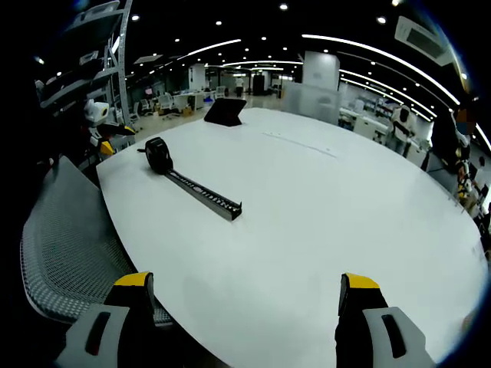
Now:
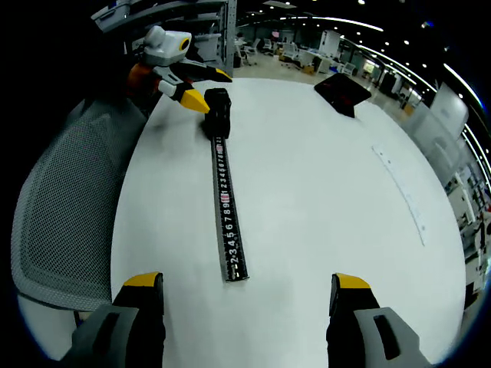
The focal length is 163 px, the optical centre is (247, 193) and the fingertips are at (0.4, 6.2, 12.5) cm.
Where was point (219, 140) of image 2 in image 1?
[171, 170]
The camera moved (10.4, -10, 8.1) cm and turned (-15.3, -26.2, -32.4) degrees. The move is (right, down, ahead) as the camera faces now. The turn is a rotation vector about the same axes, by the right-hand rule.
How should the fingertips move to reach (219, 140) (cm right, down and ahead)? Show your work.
In image 1: (171, 170)
Lens distortion: too large to triangulate
Estimated depth ≈ 25.7 cm
Right of the camera ≈ -4.7 cm
Down from the camera ≈ -8.8 cm
From the fingertips = (right, down, depth) - fingertips = (-4.7, -8.8, 25.7) - (0.4, 6.2, 12.5) = (-5.1, -15.0, 13.2) cm
Is that point where the fingertips would close? no
